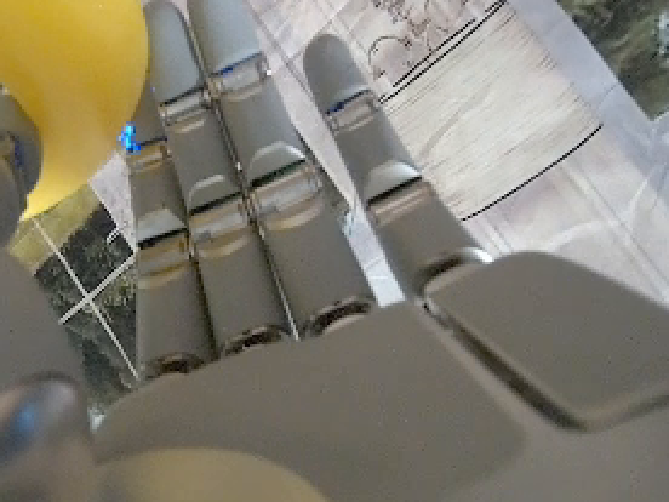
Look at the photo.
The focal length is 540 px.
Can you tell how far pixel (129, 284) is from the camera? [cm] 50.6
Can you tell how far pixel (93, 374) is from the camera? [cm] 53.1
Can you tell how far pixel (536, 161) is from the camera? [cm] 44.7
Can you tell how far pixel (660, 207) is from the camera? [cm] 44.5
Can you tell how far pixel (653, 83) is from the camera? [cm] 43.1
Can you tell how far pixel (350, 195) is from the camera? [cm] 46.6
